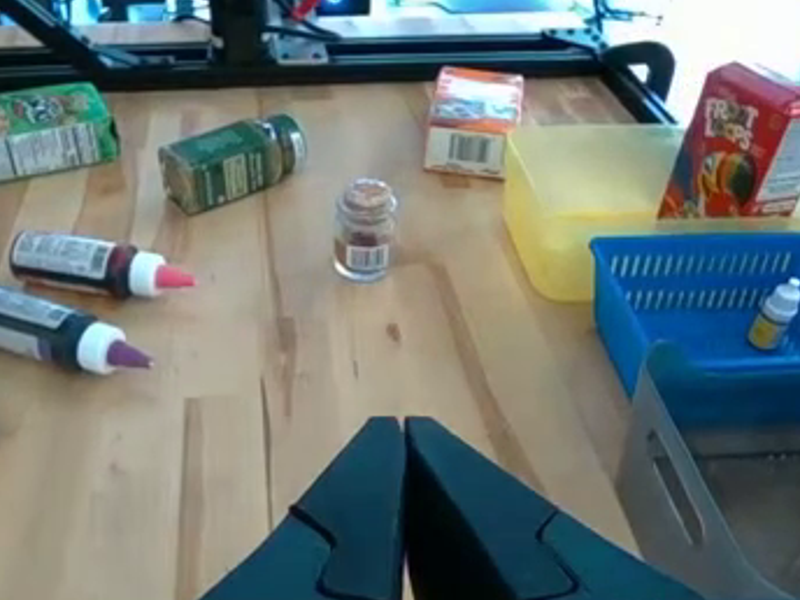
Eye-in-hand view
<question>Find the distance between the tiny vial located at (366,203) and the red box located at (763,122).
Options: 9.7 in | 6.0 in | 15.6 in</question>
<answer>9.7 in</answer>
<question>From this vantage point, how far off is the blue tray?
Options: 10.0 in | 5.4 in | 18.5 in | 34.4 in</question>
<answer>18.5 in</answer>
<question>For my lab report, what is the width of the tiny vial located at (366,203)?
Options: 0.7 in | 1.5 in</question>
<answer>1.5 in</answer>
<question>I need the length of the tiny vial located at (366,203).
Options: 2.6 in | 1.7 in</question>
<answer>2.6 in</answer>
